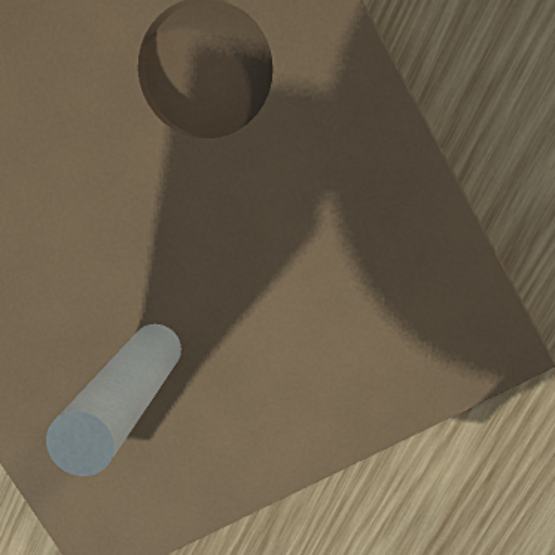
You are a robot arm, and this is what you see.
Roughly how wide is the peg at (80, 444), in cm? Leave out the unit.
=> 1.2
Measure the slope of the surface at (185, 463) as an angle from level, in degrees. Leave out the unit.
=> 0
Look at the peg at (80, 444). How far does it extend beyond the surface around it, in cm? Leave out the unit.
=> 5.0
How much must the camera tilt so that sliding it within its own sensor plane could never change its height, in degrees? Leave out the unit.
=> 14
